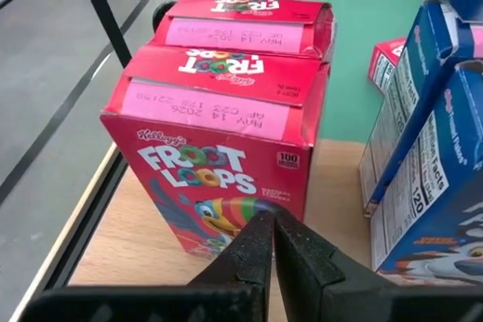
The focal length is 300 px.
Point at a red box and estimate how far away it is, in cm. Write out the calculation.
Pixel: (275, 27)
Edges: (165, 16), (334, 32)
Span in the image = √((334 − 165)² + (32 − 16)²) = 170 px
True span ≈ 6.8 cm
Depth = focal length × true span / span in the image = 300 × 6.8 / 170 = 12.0 cm
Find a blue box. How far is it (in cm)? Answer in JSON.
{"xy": [451, 37], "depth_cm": 10.6}
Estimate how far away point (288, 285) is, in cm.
8.2
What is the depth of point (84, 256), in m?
0.201
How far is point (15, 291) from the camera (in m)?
1.099
